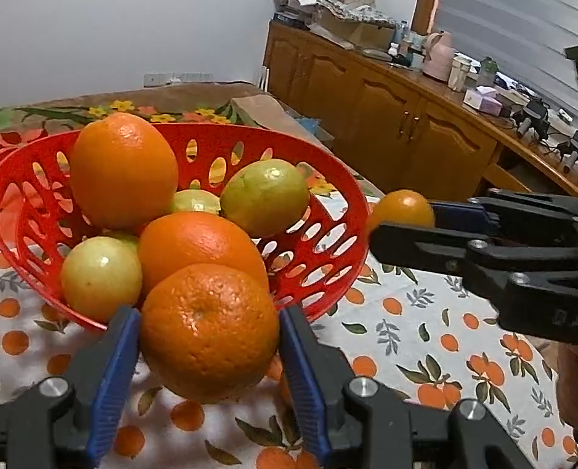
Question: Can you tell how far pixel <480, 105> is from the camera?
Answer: Approximately 1.28 m

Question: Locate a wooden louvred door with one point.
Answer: No wooden louvred door in view

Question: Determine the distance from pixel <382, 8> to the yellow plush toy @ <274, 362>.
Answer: No yellow plush toy in this image

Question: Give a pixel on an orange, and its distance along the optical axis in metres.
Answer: <208, 332>, 0.10 m

